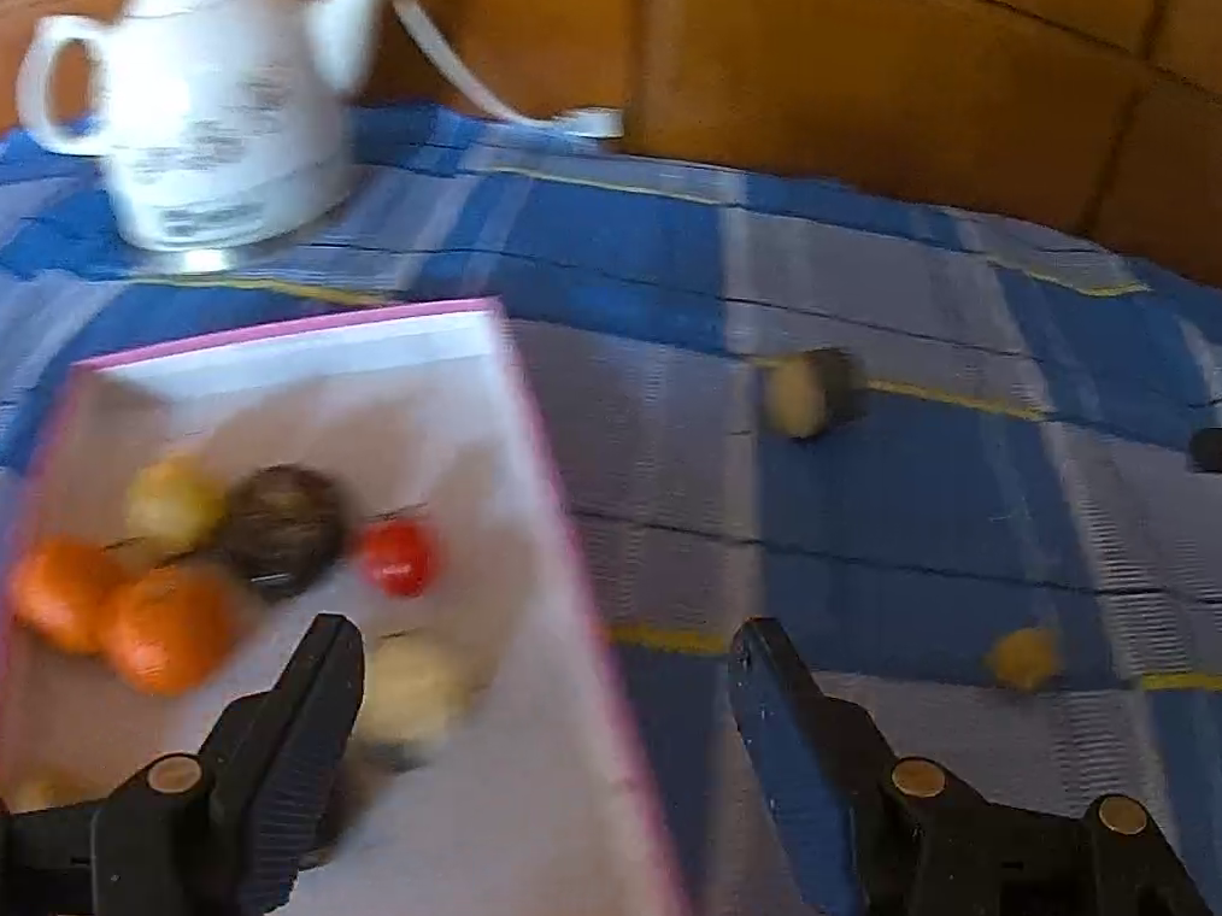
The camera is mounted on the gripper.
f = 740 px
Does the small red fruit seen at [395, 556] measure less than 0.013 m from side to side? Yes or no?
no
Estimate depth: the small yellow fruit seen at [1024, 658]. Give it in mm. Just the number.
210
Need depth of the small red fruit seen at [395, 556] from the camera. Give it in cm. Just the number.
22.7
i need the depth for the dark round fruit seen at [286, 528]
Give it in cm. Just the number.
23.0
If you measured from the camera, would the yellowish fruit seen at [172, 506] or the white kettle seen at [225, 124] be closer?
yellowish fruit
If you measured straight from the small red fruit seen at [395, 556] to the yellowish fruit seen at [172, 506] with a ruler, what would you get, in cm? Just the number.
8.1
